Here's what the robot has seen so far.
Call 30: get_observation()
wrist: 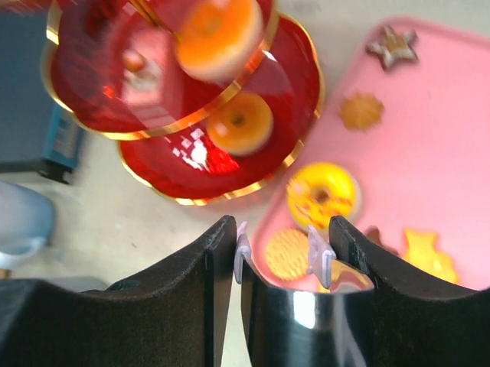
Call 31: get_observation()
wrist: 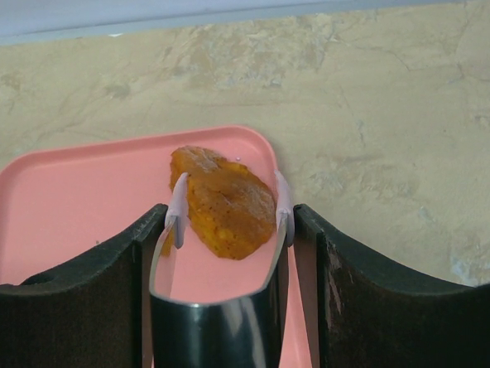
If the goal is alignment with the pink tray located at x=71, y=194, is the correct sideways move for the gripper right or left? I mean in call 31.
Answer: left
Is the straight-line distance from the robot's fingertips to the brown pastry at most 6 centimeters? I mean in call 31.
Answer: no
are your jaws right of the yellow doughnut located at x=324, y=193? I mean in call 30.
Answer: no
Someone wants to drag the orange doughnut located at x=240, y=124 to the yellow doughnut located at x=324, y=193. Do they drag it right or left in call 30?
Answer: right
